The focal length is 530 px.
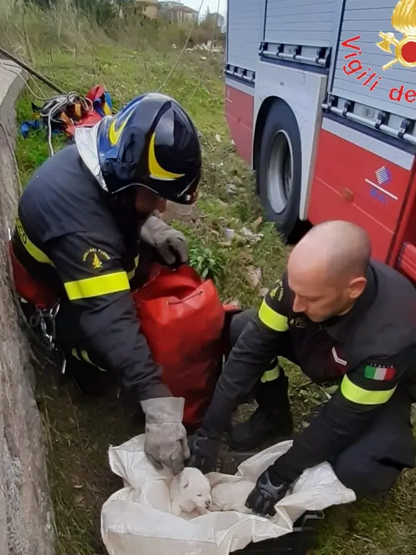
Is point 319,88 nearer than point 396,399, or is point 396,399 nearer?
point 396,399

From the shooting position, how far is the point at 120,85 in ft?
26.3

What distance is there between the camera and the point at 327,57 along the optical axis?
3.48 m

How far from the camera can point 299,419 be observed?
8.93 ft

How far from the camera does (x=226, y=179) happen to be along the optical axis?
18.2ft

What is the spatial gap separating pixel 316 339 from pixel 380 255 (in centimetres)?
111

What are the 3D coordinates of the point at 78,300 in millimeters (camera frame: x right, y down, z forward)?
(-449, 81, 1872)

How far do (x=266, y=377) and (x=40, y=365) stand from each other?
1.06m

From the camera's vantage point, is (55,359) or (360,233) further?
(55,359)

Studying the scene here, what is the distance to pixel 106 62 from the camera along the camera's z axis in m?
9.33

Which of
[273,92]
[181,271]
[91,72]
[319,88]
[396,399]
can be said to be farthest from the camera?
[91,72]

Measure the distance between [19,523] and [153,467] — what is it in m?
0.70

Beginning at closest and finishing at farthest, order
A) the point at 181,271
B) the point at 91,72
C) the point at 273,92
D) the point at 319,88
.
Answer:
the point at 181,271, the point at 319,88, the point at 273,92, the point at 91,72

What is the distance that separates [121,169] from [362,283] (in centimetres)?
89

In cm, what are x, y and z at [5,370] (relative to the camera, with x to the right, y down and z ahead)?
(-62, 29, 167)

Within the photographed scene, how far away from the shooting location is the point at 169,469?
6.42ft

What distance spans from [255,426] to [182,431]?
2.21 ft

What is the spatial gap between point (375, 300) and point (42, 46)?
28.1 feet

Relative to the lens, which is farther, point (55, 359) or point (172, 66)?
point (172, 66)

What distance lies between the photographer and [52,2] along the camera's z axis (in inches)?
400

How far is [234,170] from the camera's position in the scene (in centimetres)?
575

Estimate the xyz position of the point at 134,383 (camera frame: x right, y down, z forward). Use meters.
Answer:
(-0.26, 0.37, 1.87)

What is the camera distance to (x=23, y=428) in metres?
1.73
